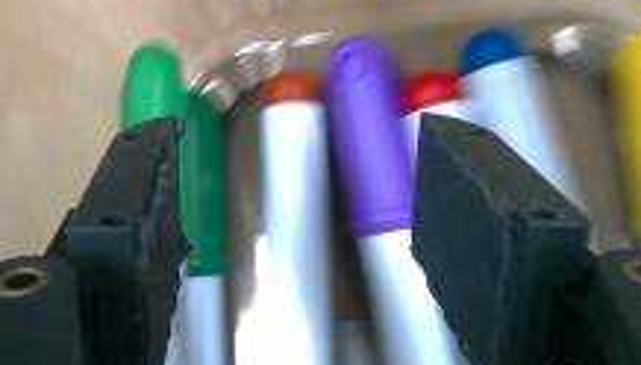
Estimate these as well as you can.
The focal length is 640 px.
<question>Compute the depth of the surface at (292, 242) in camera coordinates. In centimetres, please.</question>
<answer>14.8</answer>
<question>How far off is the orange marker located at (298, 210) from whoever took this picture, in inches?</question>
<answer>5.9</answer>
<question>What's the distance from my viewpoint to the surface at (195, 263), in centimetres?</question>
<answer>15.3</answer>
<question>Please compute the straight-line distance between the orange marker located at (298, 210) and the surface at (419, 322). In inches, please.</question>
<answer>1.4</answer>
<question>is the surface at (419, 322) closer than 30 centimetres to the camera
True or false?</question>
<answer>true</answer>
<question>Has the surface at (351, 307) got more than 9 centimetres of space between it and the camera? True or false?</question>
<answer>true</answer>
